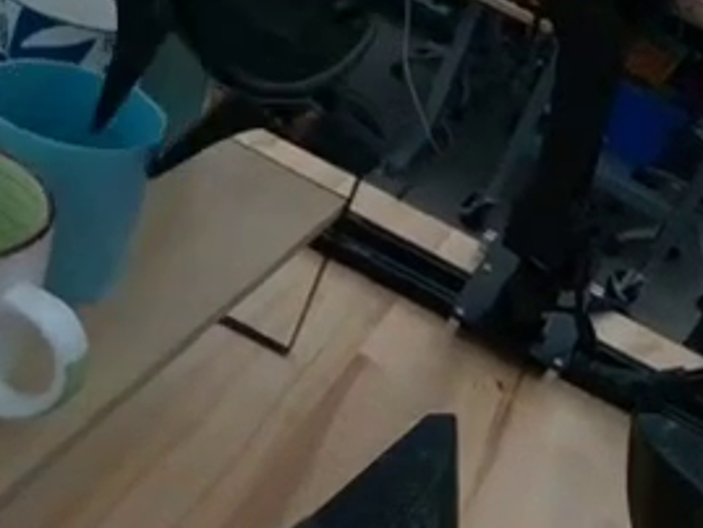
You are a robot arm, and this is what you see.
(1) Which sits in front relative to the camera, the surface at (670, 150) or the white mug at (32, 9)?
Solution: The white mug at (32, 9) is closer.
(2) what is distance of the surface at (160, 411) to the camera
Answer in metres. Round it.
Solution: Its depth is about 0.62 m.
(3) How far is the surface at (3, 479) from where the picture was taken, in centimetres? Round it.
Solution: 36 cm from the camera.
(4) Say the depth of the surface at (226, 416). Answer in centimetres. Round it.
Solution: That's 64 cm.
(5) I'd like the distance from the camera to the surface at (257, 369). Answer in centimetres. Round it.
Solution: That's 69 cm.
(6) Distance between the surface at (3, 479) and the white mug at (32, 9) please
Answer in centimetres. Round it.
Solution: Looks like 26 cm.
